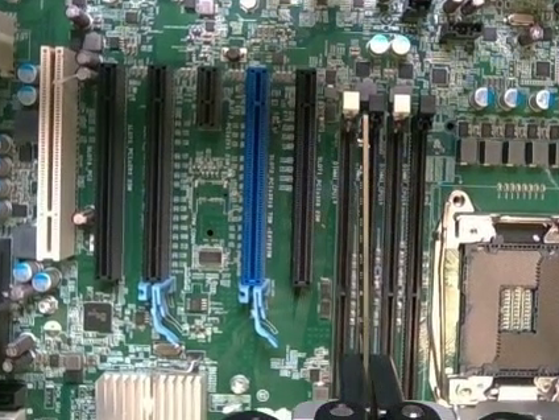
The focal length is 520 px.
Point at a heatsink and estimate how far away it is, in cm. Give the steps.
Location: (148, 410)
Edge pixels: (96, 419), (205, 419)
Size in the image = 205 - 96 = 109 px
Real size: about 4.6 cm
Distance = focal length * real size / size in the image = 520 * 4.6 / 109 = 21.9 cm
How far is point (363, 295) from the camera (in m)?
0.23
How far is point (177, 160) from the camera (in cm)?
22.5
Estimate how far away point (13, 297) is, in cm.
21.3
